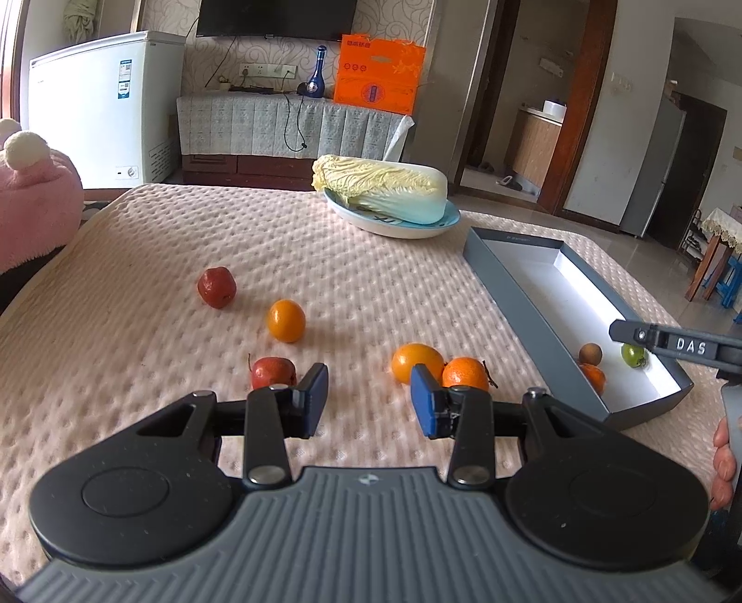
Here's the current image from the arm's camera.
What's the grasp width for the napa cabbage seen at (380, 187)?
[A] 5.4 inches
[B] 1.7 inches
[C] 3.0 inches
[C]
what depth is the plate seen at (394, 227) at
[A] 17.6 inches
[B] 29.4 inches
[A]
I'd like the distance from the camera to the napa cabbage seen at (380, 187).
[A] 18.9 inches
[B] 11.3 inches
[A]
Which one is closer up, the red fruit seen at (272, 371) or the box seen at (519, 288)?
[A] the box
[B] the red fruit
[B]
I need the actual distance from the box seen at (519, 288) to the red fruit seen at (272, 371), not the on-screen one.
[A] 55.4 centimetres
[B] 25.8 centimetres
[B]
